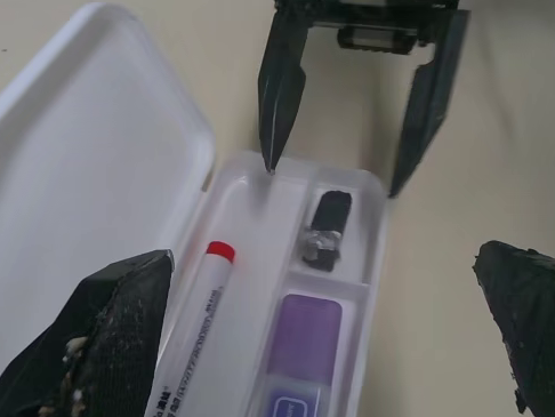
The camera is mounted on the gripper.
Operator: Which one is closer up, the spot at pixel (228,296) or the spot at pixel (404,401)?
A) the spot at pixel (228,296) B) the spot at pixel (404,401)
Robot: B
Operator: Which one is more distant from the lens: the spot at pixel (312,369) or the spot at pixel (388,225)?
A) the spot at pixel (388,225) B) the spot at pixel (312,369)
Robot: A
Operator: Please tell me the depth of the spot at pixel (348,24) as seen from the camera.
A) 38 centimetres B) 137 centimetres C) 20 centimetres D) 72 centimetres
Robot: C
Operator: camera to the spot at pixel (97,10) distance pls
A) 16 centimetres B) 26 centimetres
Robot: A
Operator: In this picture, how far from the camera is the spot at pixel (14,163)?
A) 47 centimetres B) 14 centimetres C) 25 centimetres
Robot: B
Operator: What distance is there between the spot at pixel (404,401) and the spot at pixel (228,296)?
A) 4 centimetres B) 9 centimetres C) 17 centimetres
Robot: B
